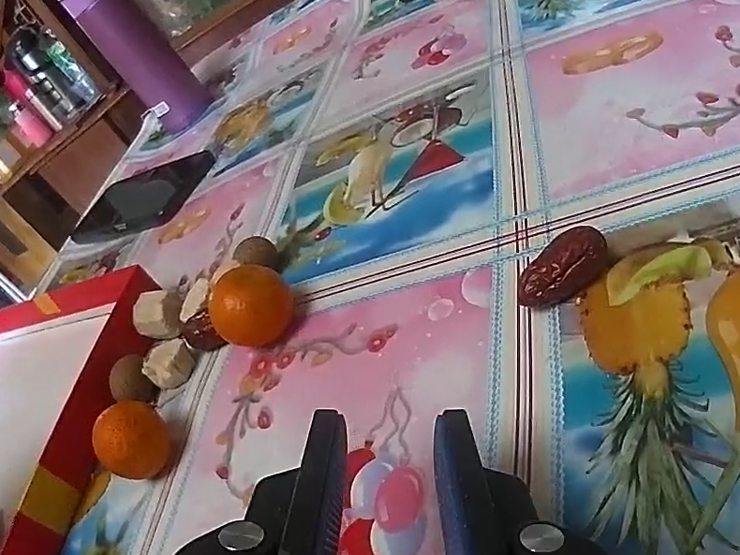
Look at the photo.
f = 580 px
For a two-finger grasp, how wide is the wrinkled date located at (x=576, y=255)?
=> 0.017 m
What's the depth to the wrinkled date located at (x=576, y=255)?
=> 0.165 m
